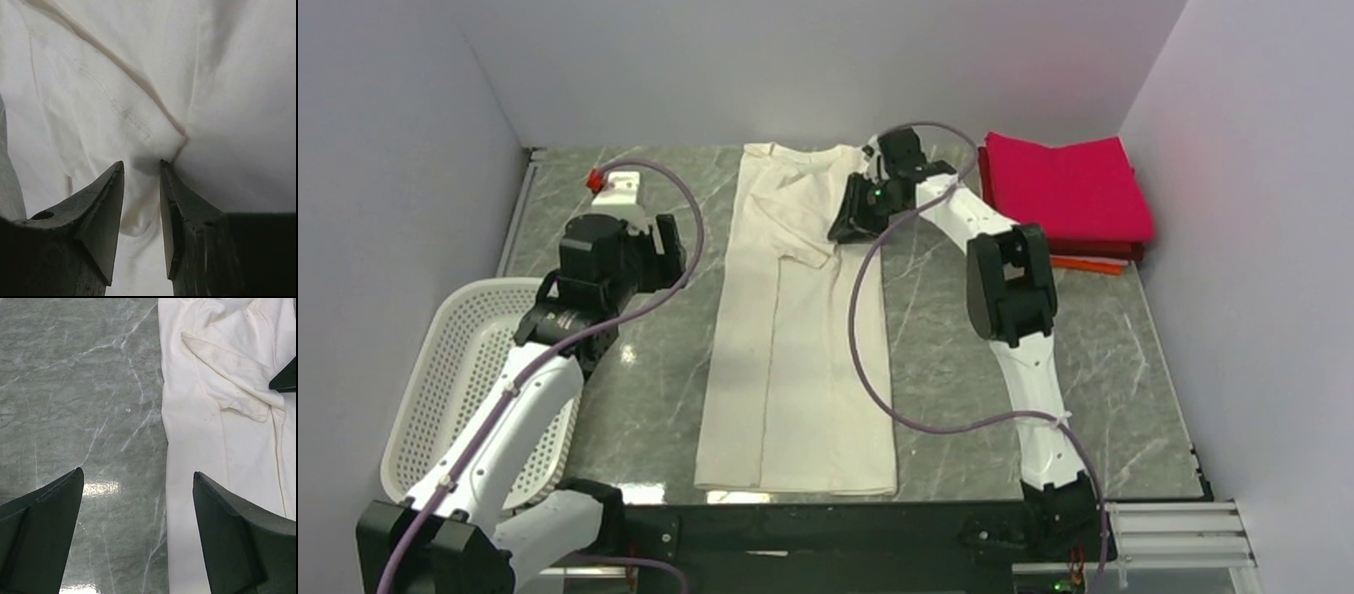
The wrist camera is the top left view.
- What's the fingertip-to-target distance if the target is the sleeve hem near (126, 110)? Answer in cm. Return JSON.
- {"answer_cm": 3.5}
